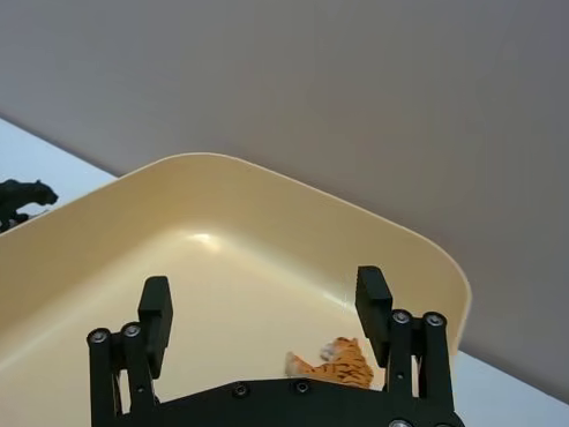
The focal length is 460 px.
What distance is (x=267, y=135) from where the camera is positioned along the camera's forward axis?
1.144 ft

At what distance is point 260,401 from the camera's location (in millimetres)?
113

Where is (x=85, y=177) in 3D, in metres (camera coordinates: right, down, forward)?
(-0.207, -0.038, 0.459)

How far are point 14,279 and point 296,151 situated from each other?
0.685 ft

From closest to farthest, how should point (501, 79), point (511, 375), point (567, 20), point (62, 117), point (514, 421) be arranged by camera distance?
point (567, 20) < point (501, 79) < point (514, 421) < point (511, 375) < point (62, 117)

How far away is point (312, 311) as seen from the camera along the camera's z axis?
13.58 inches

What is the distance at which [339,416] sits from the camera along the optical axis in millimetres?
110

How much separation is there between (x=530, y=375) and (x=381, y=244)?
0.135m

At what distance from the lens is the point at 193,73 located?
354mm

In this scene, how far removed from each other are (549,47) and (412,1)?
0.238ft

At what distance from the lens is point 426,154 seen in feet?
0.949

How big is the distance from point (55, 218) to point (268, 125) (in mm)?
163

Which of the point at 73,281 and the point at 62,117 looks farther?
the point at 62,117

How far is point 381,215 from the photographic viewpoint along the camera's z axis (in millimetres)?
331

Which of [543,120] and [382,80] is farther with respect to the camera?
[382,80]

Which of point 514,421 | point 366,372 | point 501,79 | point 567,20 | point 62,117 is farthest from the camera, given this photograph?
point 62,117

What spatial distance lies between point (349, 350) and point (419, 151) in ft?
0.433

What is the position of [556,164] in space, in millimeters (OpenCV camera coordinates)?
(147, -27, 253)

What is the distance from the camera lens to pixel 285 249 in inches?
14.69

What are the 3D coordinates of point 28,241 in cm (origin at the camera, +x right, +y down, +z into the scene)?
(-15.9, 1.8, 27.2)

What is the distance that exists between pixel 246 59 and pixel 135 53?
116 millimetres

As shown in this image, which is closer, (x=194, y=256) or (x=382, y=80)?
(x=382, y=80)

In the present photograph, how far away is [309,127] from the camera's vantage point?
12.79 inches
